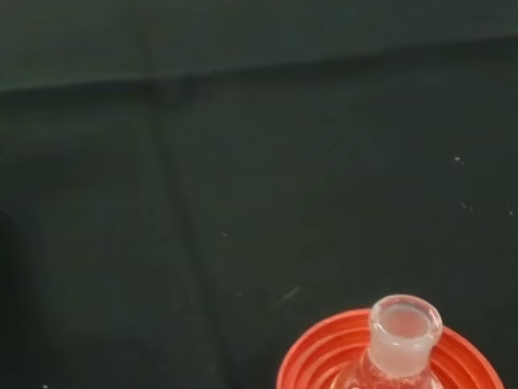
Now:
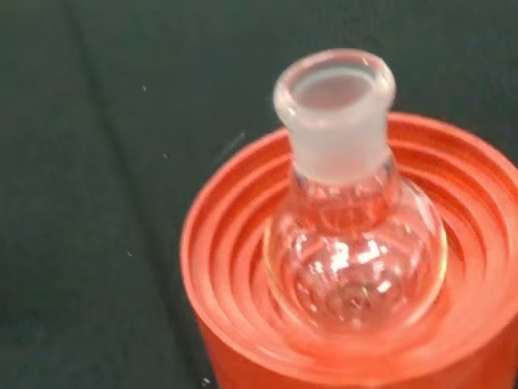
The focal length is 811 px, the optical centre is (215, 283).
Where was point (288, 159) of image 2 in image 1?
[347, 335]
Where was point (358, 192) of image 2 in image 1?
[404, 382]
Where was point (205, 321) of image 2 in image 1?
out of view
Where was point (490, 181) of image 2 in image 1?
[479, 380]
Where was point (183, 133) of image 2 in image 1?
[254, 279]
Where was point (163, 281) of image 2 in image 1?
out of view
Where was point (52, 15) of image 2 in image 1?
[156, 158]
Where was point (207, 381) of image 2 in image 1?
out of view
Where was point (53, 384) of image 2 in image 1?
out of view
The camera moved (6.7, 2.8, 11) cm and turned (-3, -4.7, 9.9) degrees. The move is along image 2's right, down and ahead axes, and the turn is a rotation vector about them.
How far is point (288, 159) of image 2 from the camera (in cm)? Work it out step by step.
In image 1: (347, 335)
Lens distortion: small
With the camera's turn undone = (347, 335) rotated by (3, 4.7, -9.9) degrees = (419, 264)
Parallax in x = 419 − 288 = 131 px
Pixels from centre = 419 − 215 = 204 px
Depth = (focal length × move right − pixels from centre × move ahead) ÷ parallax = (811 × 6.7 − 204 × 11) ÷ 131 = (5433.7 − 2244) ÷ 131 = 3189.7 ÷ 131 = 24.3 cm
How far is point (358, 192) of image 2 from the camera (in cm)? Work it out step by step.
In image 1: (404, 382)
Lens distortion: small
With the camera's turn undone = (404, 382) rotated by (3, 4.7, -9.9) degrees = (485, 301)
Parallax in x = 485 − 358 = 127 px
Pixels from centre = 485 − 215 = 270 px
Depth = (focal length × move right − pixels from centre × move ahead) ÷ parallax = (811 × 6.7 − 270 × 11) ÷ 127 = (5433.7 − 2970) ÷ 127 = 2463.7 ÷ 127 = 19.4 cm
